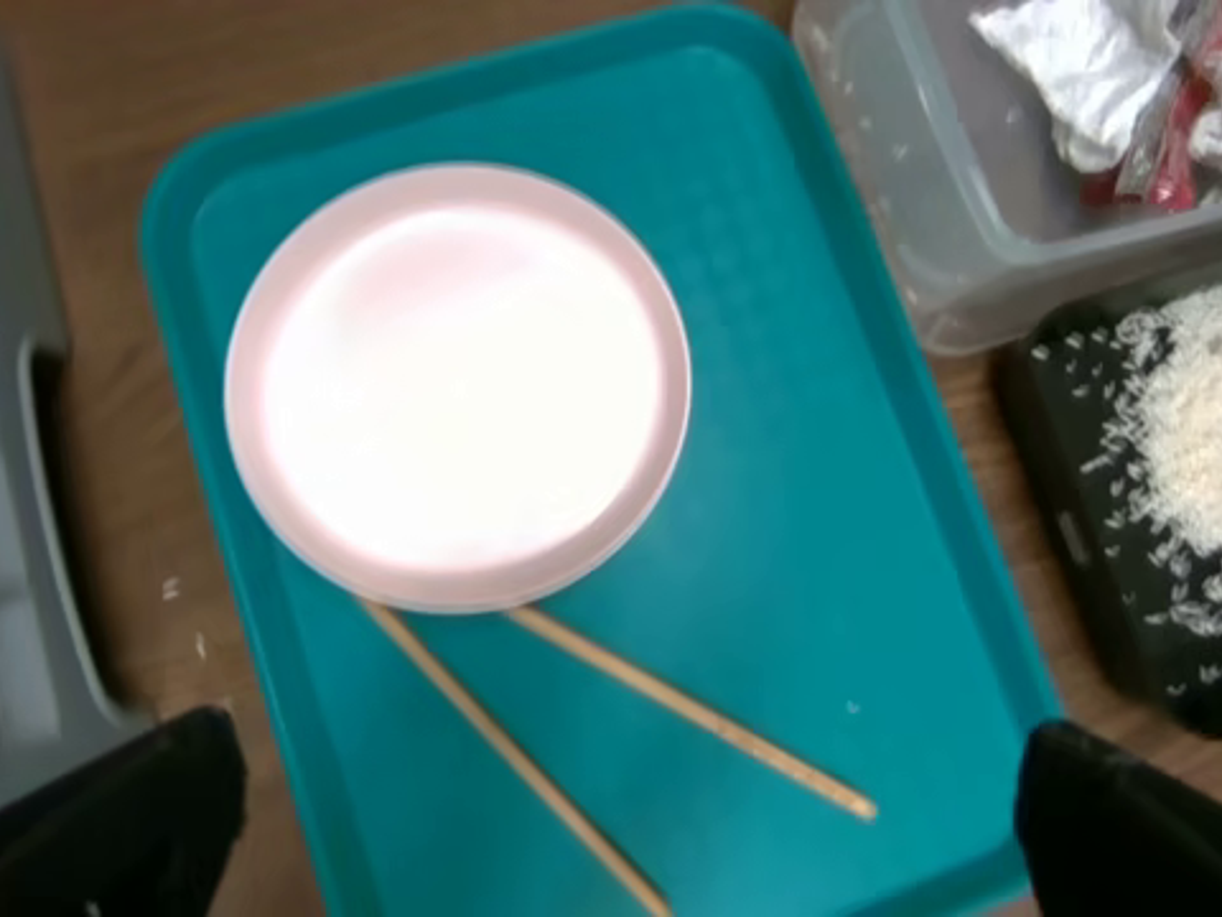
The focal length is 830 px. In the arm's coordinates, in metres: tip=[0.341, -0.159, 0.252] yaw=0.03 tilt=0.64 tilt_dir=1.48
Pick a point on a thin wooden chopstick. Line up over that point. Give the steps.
Thin wooden chopstick: at (533, 620)
Going straight down, the gripper lands at: (577, 651)
Error right in the image ≈ -0.019 m
Error up in the image ≈ 0.013 m
Image right, in the arm's axes = (cos(yaw), sin(yaw)) = (cos(0.03), sin(0.03)) = (1.000, 0.030)
Image up, in the arm's axes = (-sin(yaw), cos(yaw)) = (-0.030, 1.000)
Move = error right × image right + error up × image up = -0.019 × (1.000, 0.030) + 0.013 × (-0.030, 1.000) = (-0.019, 0.012) m
New position = tip + move = (0.341, -0.159) + (-0.019, 0.012) = (0.322, -0.147) m
Length of the move = √((-0.019)² + 0.012²) = 0.022 m
Lined up before the move (within 0.02 m)? 0.022 ≥ 0.02, so no
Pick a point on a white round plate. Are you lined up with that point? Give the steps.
White round plate: at (459, 380)
Going straight down, the gripper lands at: (577, 651)
Error right in the image ≈ -0.052 m
Error up in the image ≈ 0.112 m
Image right, in the arm's axes = (cos(yaw), sin(yaw)) = (cos(0.03), sin(0.03)) = (1.000, 0.030)
Image up, in the arm's axes = (-sin(yaw), cos(yaw)) = (-0.030, 1.000)
Move = error right × image right + error up × image up = -0.052 × (1.000, 0.030) + 0.112 × (-0.030, 1.000) = (-0.055, 0.110) m
New position = tip + move = (0.341, -0.159) + (-0.055, 0.110) = (0.286, -0.049) m
Length of the move = √((-0.055)² + 0.110²) = 0.123 m
Lined up (within 0.02 m)? 0.123 ≥ 0.02, so no
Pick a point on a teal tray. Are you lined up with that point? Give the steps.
Teal tray: at (803, 589)
Going straight down, the gripper lands at: (577, 651)
Error right in the image ≈ 0.097 m
Error up in the image ≈ 0.026 m
Image right, in the arm's axes = (cos(yaw), sin(yaw)) = (cos(0.03), sin(0.03)) = (1.000, 0.030)
Image up, in the arm's axes = (-sin(yaw), cos(yaw)) = (-0.030, 1.000)
Move = error right × image right + error up × image up = 0.097 × (1.000, 0.030) + 0.026 × (-0.030, 1.000) = (0.096, 0.029) m
New position = tip + move = (0.341, -0.159) + (0.096, 0.029) = (0.437, -0.130) m
Length of the move = √(0.096² + 0.029²) = 0.100 m
Lined up (within 0.02 m)? 0.100 ≥ 0.02, so no
